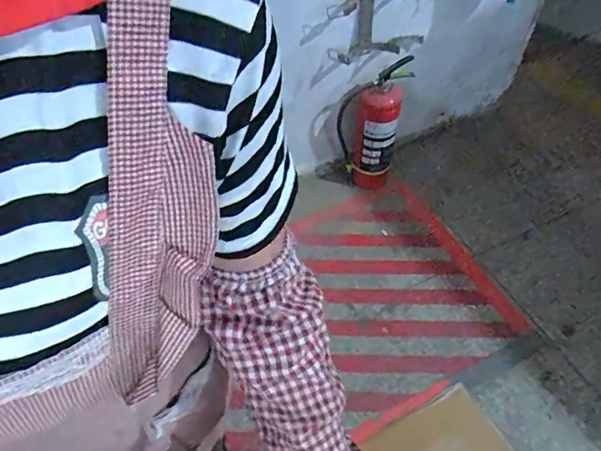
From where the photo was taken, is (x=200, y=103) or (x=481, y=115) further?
(x=481, y=115)

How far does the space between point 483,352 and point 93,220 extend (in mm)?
1381

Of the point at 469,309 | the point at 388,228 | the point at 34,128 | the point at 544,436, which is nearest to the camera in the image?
the point at 34,128

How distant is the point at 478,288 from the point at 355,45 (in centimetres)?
83.9

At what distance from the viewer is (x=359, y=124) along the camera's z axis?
162.6cm

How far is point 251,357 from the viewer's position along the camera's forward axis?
403mm

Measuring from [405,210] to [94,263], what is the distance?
157.8 cm

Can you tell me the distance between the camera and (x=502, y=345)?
1.389 m

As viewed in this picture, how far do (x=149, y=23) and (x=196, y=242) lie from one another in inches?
3.99

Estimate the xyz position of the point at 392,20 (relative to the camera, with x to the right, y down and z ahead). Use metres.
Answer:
(0.290, -0.647, 1.511)

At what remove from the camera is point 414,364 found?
4.519 ft

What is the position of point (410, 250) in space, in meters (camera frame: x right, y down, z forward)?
(0.387, 0.089, 1.680)

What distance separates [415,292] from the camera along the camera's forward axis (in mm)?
1567

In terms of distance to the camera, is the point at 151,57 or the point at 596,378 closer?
the point at 151,57

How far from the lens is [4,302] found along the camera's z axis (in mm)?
230

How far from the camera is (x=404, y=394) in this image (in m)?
1.356

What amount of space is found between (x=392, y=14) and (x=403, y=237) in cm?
73.8

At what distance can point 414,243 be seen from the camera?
1699 millimetres

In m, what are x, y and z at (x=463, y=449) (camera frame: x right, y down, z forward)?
(0.415, 0.571, 1.219)

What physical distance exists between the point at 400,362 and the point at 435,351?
10.9 cm

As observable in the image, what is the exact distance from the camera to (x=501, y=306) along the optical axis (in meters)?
1.422

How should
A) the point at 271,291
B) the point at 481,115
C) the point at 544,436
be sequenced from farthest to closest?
the point at 481,115, the point at 544,436, the point at 271,291

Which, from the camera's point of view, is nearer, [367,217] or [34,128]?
[34,128]
